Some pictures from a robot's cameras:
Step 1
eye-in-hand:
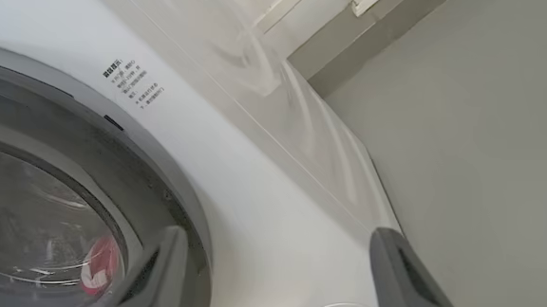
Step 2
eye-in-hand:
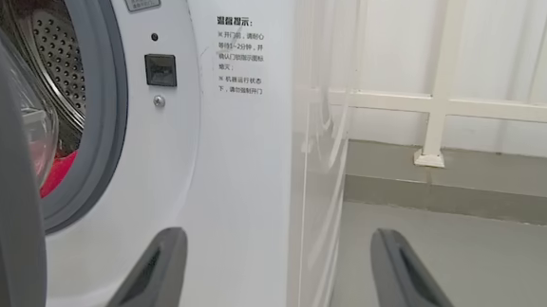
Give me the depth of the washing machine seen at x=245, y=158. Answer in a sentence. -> I'd estimate 316 mm.
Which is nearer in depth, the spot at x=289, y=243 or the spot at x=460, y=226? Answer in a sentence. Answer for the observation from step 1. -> The spot at x=289, y=243 sits closer.
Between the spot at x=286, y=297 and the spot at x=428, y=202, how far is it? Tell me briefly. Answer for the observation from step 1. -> Just about 336 mm.
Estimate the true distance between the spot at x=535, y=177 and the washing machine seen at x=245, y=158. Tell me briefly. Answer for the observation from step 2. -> Somewhere around 1090 mm.
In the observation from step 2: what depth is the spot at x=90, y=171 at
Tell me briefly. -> Somewhere near 370 mm.
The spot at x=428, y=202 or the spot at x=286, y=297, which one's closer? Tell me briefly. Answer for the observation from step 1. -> The spot at x=286, y=297.
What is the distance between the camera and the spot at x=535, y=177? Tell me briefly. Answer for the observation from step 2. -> Roughly 1173 mm.
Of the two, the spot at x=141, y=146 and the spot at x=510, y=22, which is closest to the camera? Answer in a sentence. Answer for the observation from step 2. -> The spot at x=141, y=146 sits closer.
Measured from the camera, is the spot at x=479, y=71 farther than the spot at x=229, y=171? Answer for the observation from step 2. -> Yes.
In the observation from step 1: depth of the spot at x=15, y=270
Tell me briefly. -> Approximately 612 mm.
